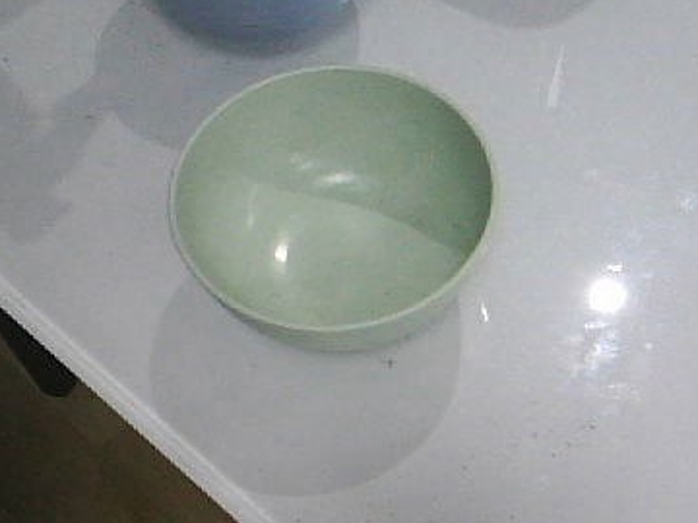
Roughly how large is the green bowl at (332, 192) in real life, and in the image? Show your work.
Real span ≈ 12.6 cm
Opposite edges: (204, 124), (460, 278)
Span in pixels = √((460 - 204)² + (278 - 124)²) = 299 px
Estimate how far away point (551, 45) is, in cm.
50.5
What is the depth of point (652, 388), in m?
0.413
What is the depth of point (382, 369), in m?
0.417
